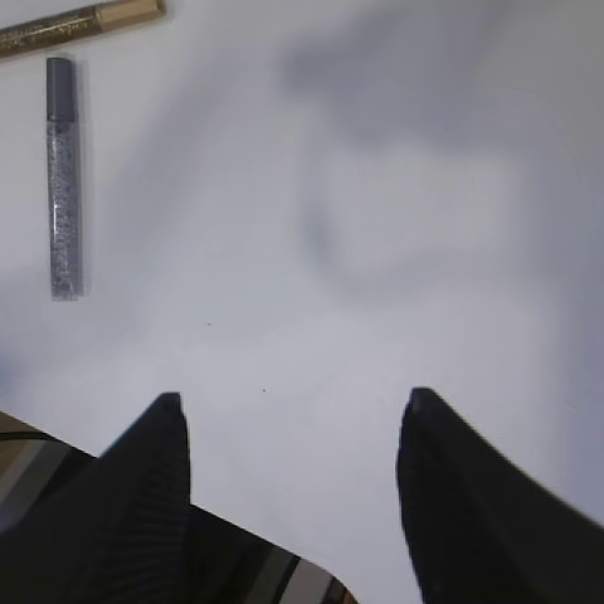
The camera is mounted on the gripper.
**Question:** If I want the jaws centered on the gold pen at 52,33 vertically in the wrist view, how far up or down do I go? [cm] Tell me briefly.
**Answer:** 5.5 cm up relative to the gripper axis.

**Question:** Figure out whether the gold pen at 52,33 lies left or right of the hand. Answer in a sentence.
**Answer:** I'm going with left.

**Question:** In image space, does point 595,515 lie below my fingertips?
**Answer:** Yes.

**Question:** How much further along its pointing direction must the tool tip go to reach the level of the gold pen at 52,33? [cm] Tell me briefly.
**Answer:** Roughly 25.6 cm ahead of the tips.

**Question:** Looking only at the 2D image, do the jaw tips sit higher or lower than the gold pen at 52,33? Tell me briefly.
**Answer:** In the 2D image, the jaw tips appear lower than the gold pen at 52,33.

